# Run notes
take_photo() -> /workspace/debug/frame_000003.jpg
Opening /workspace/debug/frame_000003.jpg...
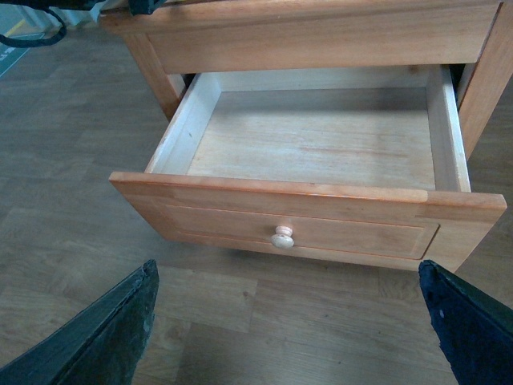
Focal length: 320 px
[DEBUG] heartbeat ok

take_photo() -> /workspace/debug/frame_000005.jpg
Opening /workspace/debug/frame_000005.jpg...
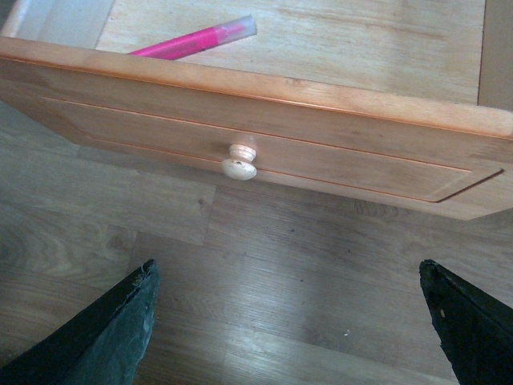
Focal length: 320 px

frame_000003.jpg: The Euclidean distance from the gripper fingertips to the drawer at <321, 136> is 15.0 in.
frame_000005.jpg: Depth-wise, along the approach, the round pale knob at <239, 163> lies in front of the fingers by 4.4 in.
